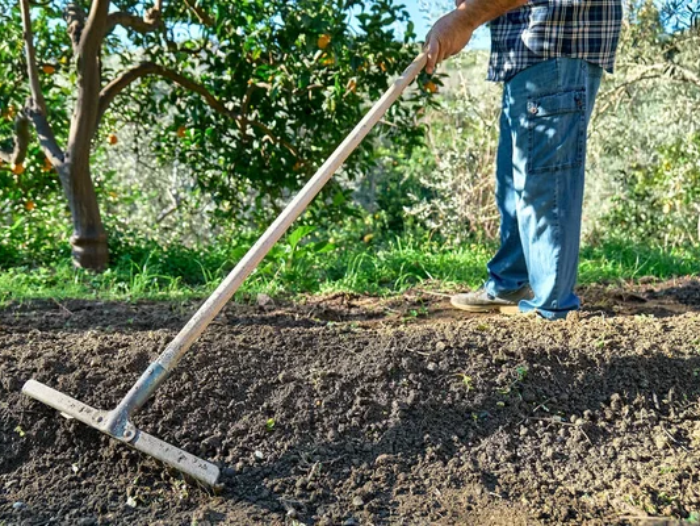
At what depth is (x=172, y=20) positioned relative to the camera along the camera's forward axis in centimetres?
536

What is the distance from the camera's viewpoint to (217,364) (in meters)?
2.37

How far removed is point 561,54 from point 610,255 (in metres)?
2.86

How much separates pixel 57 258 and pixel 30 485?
3565mm

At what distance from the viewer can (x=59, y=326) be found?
310 centimetres

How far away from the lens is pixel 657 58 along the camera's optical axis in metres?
7.25

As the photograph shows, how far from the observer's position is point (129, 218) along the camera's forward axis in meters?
9.12

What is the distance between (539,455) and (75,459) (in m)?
1.30

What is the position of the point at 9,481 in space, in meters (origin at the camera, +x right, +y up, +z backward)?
(-0.92, -0.59, -2.02)

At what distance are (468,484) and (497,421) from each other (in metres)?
0.29

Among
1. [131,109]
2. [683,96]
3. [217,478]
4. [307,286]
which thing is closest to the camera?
[217,478]

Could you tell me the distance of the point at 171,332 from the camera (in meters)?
2.68

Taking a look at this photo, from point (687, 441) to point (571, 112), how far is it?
130 centimetres

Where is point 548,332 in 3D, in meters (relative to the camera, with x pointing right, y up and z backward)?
(0.73, -0.25, -2.72)

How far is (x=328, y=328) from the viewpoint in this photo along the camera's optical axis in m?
2.78

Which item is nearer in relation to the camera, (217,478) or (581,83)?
(217,478)

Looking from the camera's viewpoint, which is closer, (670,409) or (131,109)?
(670,409)

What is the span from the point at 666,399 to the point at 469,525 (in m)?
0.93

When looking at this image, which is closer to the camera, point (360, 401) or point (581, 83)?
point (360, 401)

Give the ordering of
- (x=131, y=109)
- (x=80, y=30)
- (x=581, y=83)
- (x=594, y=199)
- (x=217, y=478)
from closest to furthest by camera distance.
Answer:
(x=217, y=478)
(x=581, y=83)
(x=80, y=30)
(x=131, y=109)
(x=594, y=199)

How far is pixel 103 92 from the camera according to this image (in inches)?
199

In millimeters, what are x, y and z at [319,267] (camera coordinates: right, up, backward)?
(-190, -29, -4688)

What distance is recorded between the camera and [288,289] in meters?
3.99
